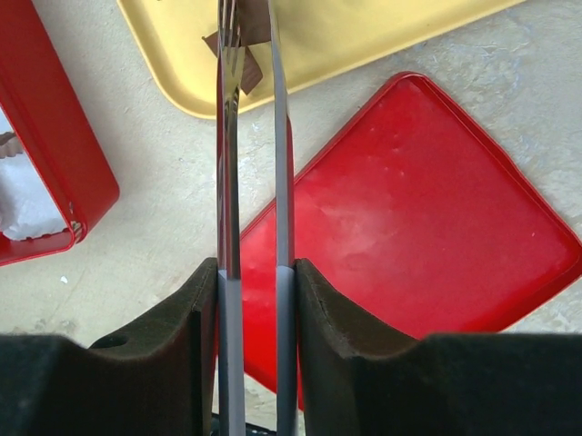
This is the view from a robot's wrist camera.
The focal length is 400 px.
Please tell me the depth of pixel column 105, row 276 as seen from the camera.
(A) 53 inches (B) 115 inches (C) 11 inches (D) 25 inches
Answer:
(C) 11 inches
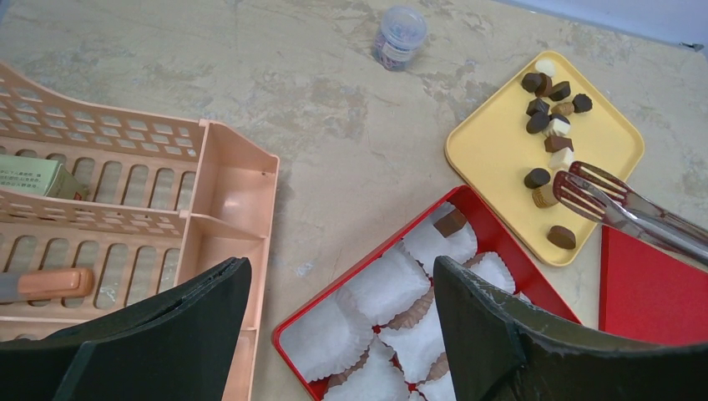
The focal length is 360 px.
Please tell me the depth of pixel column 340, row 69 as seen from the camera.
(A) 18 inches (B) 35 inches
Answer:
(A) 18 inches
